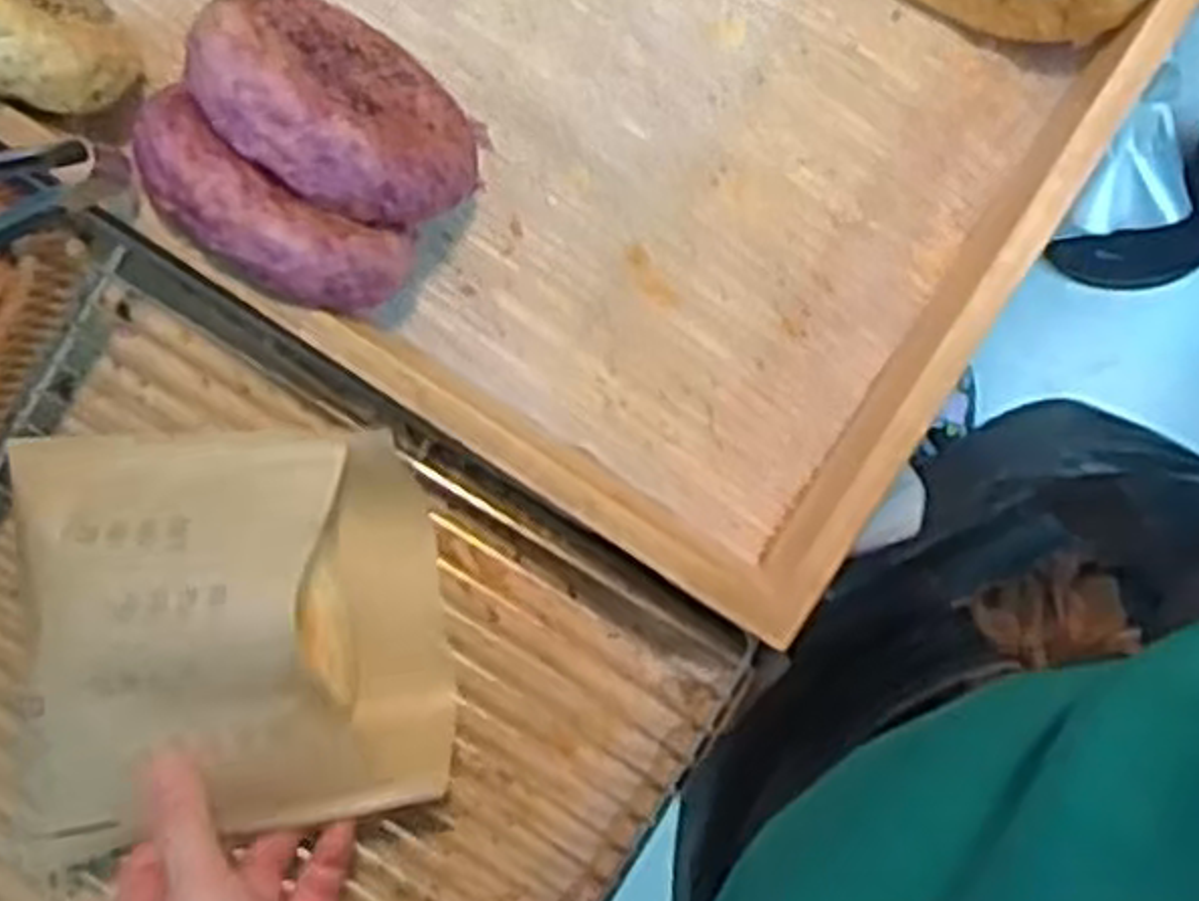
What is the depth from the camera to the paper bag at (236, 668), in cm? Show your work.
Edges: (26, 654), (454, 657)
True size parallel to the image plane ≈ 16.1 cm
Size in pixels = sqrt((454 - 26)^2 + (657 - 654)^2) = 428 px
Focal length ≈ 1390 px
Depth = focal length * true size / size in pixels = 1390 * 16.1 / 428 = 52.3 cm
